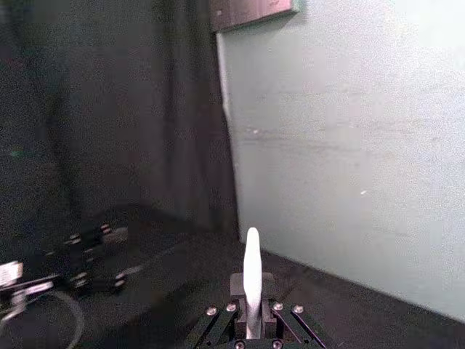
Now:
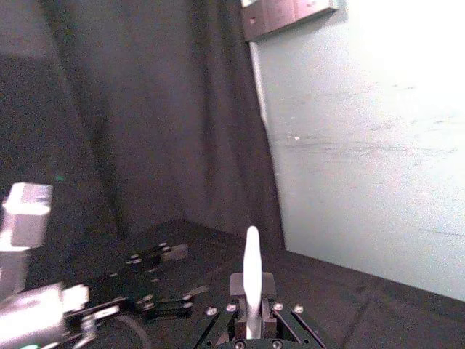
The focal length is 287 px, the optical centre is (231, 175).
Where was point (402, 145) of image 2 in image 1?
[348, 146]
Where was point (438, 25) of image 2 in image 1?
[383, 38]
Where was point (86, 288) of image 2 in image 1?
[20, 264]
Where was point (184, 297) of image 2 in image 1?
[116, 276]
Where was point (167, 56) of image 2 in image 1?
[131, 39]
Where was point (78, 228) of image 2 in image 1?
[27, 207]
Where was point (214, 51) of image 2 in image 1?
[180, 38]
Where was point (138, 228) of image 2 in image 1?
[93, 210]
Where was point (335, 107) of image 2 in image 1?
[291, 105]
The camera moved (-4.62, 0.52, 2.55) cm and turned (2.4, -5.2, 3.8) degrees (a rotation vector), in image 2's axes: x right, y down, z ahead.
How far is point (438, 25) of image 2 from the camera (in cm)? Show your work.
In image 1: (383, 38)
Lens distortion: small
Corrected for the turn = (383, 38) rotated by (-2.4, 5.2, -3.8) degrees = (405, 35)
Shift in x = 405 - 438 = -33 px
Pixels from centre = 405 - 231 = 174 px
Depth = (focal length × move right - pixels from centre × move ahead) / shift = (287 × (-4.62) - 174 × 2.55) / (-33) = (-1325.94 - 443.7) / (-33) = -1769.64 / (-33) = 53.6 cm
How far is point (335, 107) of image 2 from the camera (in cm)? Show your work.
In image 1: (291, 105)
Lens distortion: small
Corrected for the turn = (291, 105) rotated by (-2.4, 5.2, -3.8) degrees = (314, 111)
Shift in x = 314 - 335 = -21 px
Pixels from centre = 314 - 231 = 83 px
Depth = (focal length × move right - pixels from centre × move ahead) / shift = (287 × (-4.62) - 83 × 2.55) / (-21) = (-1325.94 - 211.65) / (-21) = -1537.59 / (-21) = 73.2 cm
